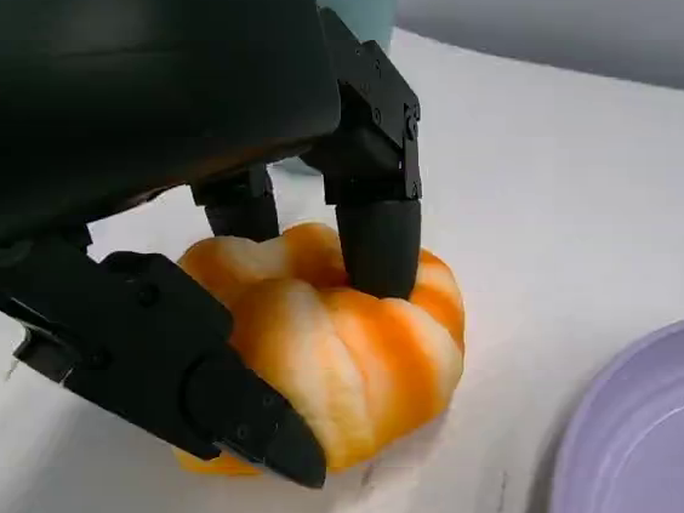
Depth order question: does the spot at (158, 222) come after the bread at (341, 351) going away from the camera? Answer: Yes
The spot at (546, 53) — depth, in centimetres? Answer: 41.1 cm from the camera.
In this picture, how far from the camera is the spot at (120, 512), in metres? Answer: Its depth is about 0.155 m.
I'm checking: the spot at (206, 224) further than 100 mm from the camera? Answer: Yes
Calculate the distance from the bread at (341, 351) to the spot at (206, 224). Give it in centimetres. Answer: That's roughly 14.3 cm.
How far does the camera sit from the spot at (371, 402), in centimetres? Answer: That's 12.7 cm.
